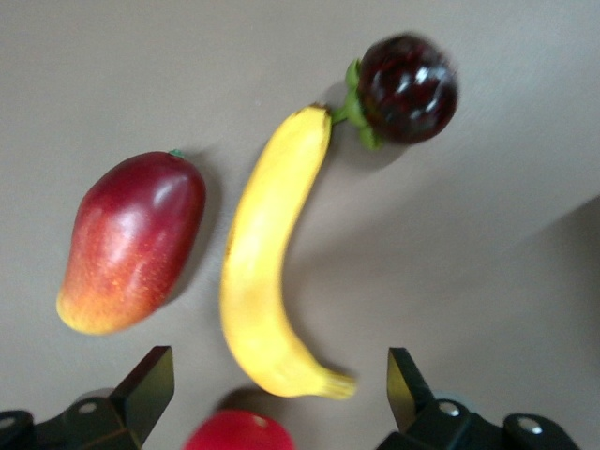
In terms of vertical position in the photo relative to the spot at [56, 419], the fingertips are further up.
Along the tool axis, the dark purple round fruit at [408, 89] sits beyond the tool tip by 3.6 cm.
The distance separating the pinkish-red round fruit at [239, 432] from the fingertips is 7.8 cm.
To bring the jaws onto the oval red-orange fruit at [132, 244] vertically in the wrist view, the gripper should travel 5.1 cm up.
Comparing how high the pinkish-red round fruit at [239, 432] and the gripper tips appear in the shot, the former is lower.
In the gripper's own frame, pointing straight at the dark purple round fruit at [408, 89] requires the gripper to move up.
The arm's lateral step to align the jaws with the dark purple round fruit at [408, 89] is 6.5 cm right.
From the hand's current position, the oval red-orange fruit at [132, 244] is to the left.
